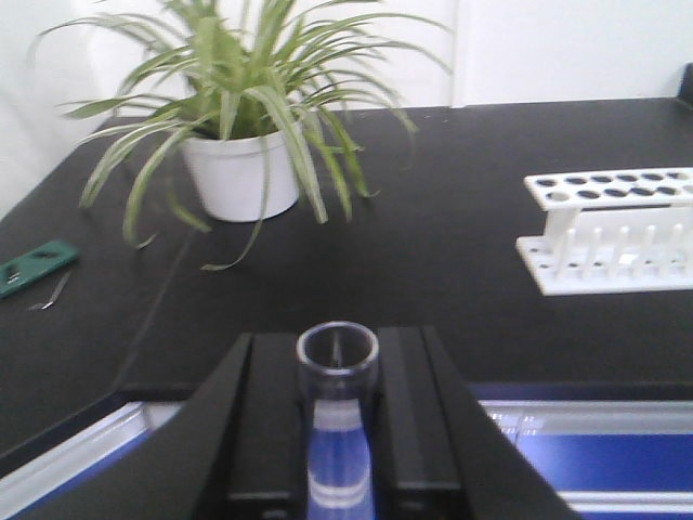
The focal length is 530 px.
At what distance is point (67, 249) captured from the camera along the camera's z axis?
2.248 ft

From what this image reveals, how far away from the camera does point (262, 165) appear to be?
692 mm

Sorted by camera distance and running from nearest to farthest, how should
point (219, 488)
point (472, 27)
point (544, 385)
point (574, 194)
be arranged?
point (219, 488) → point (544, 385) → point (574, 194) → point (472, 27)

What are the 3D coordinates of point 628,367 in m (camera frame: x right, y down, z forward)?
(0.268, 0.119, 0.495)

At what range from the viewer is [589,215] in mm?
574

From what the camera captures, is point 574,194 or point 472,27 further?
point 472,27

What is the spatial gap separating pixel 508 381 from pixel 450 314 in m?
0.098

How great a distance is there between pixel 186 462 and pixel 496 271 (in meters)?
0.591

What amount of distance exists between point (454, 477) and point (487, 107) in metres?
1.088

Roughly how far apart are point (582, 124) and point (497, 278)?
523mm

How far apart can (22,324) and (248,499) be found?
612 millimetres

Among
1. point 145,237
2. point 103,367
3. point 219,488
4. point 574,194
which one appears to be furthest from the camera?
point 145,237

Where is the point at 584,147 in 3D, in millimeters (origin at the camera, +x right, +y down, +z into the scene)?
(413, -151, 897)

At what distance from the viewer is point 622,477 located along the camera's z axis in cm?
58.8

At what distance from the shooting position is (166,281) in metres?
0.639

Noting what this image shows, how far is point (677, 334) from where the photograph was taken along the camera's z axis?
0.528m

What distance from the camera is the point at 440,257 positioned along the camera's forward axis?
0.654m

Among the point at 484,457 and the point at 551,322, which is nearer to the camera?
the point at 484,457

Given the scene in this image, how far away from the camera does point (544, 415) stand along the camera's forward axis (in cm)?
54.9

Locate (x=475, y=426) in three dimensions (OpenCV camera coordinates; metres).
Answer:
(0.021, 0.029, 0.082)

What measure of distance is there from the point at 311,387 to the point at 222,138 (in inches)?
21.08

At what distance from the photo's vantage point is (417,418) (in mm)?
85
